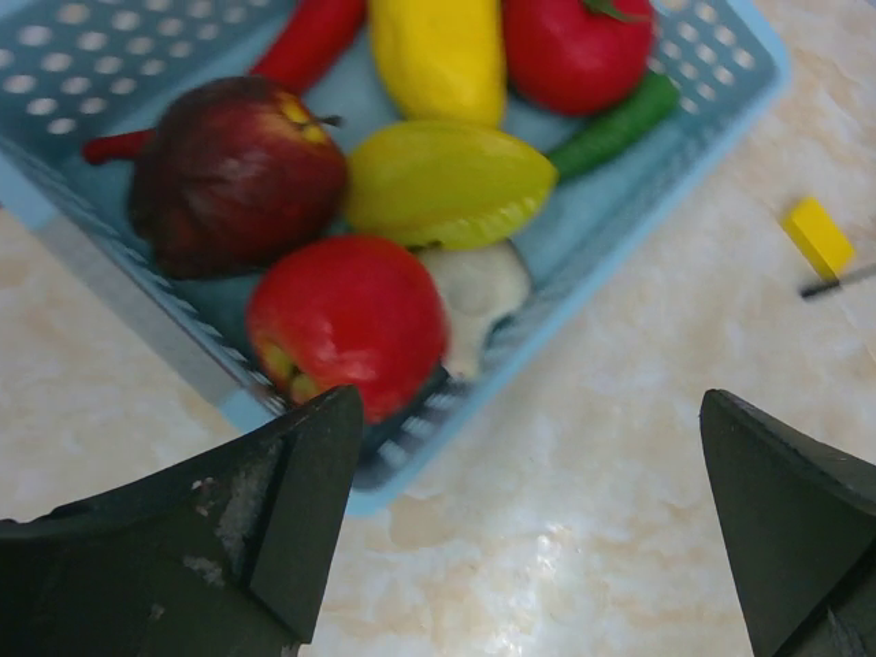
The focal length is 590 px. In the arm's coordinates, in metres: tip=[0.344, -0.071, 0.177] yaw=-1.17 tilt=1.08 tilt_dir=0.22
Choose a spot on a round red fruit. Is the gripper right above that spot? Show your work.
Round red fruit: pixel (340, 322)
Where the gripper would land: (458, 415)
Offset right in the image ≈ -0.045 m
Offset up in the image ≈ 0.033 m
Image right, in the arm's axes = (cos(yaw), sin(yaw)) = (cos(-1.17), sin(-1.17)) = (0.390, -0.921)
Image up, in the arm's axes = (-sin(yaw), cos(yaw)) = (0.921, 0.390)
Move = offset right * image right + offset up * image up = -0.045 * (0.390, -0.921) + 0.033 * (0.921, 0.390) = (0.013, 0.054) m
New position = tip + move = (0.344, -0.071) + (0.013, 0.054) = (0.357, -0.017) m
Distance to move = sqrt(0.013^2 + 0.054^2) = 0.056 m
Lined up (within 0.02 m)? 0.056 >= 0.02, so no
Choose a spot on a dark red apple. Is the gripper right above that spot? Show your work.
Dark red apple: pixel (232, 170)
Where the gripper would land: (458, 415)
Offset right in the image ≈ -0.086 m
Offset up in the image ≈ 0.087 m
Image right, in the arm's axes = (cos(yaw), sin(yaw)) = (cos(-1.17), sin(-1.17)) = (0.390, -0.921)
Image up, in the arm's axes = (-sin(yaw), cos(yaw)) = (0.921, 0.390)
Move = offset right * image right + offset up * image up = -0.086 * (0.390, -0.921) + 0.087 * (0.921, 0.390) = (0.047, 0.113) m
New position = tip + move = (0.344, -0.071) + (0.047, 0.113) = (0.391, 0.042) m
Distance to move = sqrt(0.047^2 + 0.113^2) = 0.122 m
Lined up (within 0.02 m)? 0.122 >= 0.02, so no
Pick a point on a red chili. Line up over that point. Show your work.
Red chili: pixel (300, 41)
Where the gripper would land: (458, 415)
Offset right in the image ≈ -0.070 m
Offset up in the image ≈ 0.173 m
Image right, in the arm's axes = (cos(yaw), sin(yaw)) = (cos(-1.17), sin(-1.17)) = (0.390, -0.921)
Image up, in the arm's axes = (-sin(yaw), cos(yaw)) = (0.921, 0.390)
Move = offset right * image right + offset up * image up = -0.070 * (0.390, -0.921) + 0.173 * (0.921, 0.390) = (0.132, 0.132) m
New position = tip + move = (0.344, -0.071) + (0.132, 0.132) = (0.476, 0.061) m
Distance to move = sqrt(0.132^2 + 0.132^2) = 0.187 m
Lined up to begin with (within 0.02 m)? 0.187 >= 0.02, so no
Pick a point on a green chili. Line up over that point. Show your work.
Green chili: pixel (613, 123)
Where the gripper would land: (458, 415)
Offset right in the image ≈ 0.089 m
Offset up in the image ≈ 0.156 m
Image right, in the arm's axes = (cos(yaw), sin(yaw)) = (cos(-1.17), sin(-1.17)) = (0.390, -0.921)
Image up, in the arm's axes = (-sin(yaw), cos(yaw)) = (0.921, 0.390)
Move = offset right * image right + offset up * image up = 0.089 * (0.390, -0.921) + 0.156 * (0.921, 0.390) = (0.178, -0.021) m
New position = tip + move = (0.344, -0.071) + (0.178, -0.021) = (0.522, -0.092) m
Distance to move = sqrt(0.178^2 + (-0.021)^2) = 0.179 m
Lined up to begin with (within 0.02 m)? 0.179 >= 0.02, so no
